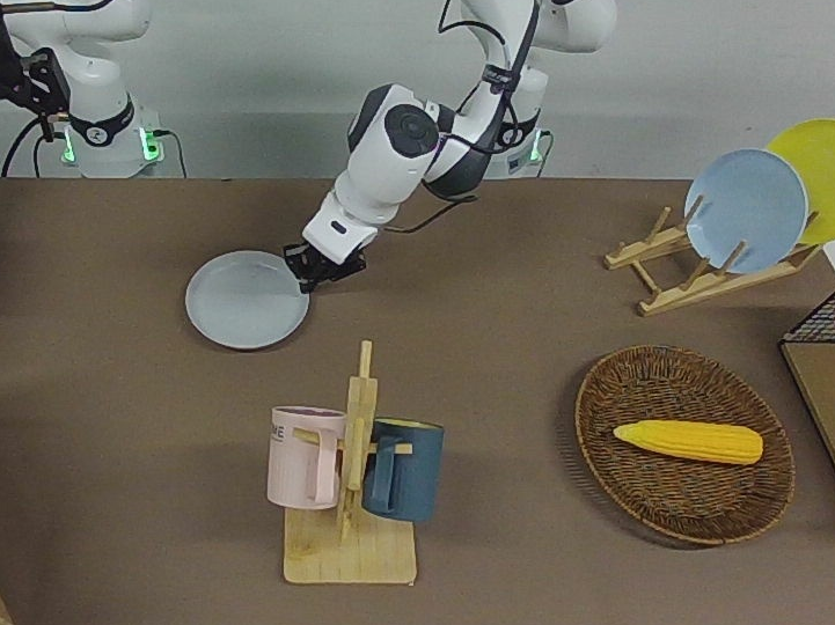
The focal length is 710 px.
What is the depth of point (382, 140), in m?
0.809
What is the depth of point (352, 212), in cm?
88.7
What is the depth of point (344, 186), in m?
0.885
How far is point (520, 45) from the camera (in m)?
0.862
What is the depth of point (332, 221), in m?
0.895
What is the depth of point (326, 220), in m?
0.894
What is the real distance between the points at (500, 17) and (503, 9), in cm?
1.0
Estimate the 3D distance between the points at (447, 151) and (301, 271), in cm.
27.7
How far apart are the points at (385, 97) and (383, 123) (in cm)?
8.8
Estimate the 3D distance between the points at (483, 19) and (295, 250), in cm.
38.3
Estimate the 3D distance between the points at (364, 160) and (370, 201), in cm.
5.7
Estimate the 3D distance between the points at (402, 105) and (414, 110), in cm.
1.5
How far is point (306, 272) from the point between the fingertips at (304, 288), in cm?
5.5
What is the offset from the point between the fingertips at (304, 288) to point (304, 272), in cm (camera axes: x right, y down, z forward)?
0.1, -2.2, -5.3
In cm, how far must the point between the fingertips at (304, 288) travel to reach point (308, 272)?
6.3
